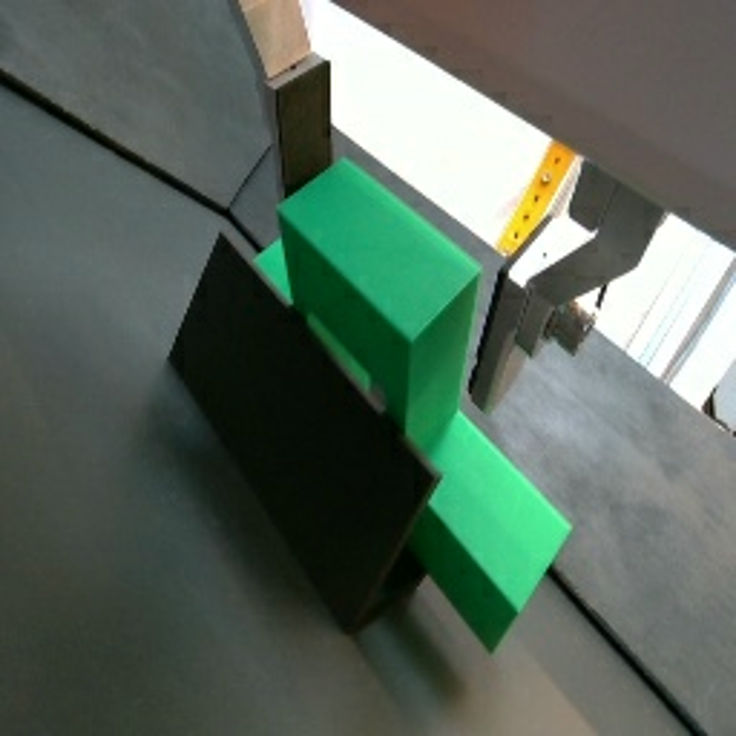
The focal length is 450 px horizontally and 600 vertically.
Please report the distance between the lens and the spot at (406, 700).
A) 22.6 cm B) 37.0 cm C) 13.8 cm D) 8.4 cm
C) 13.8 cm

Please report the distance between the lens and the spot at (467, 208).
A) 98.7 cm B) 153.7 cm C) 40.7 cm D) 63.4 cm
D) 63.4 cm

Please report the distance between the lens and the spot at (182, 303).
A) 238.8 cm B) 25.3 cm C) 53.4 cm D) 112.9 cm
B) 25.3 cm

Please report the distance between the lens and the spot at (559, 631).
A) 17.6 cm B) 26.1 cm
B) 26.1 cm

Please report the distance between the lens and the spot at (395, 579).
A) 16.9 cm B) 9.5 cm C) 5.4 cm
A) 16.9 cm

Please report the distance between the lens and the spot at (401, 219).
A) 7.1 cm B) 27.6 cm C) 14.0 cm
C) 14.0 cm

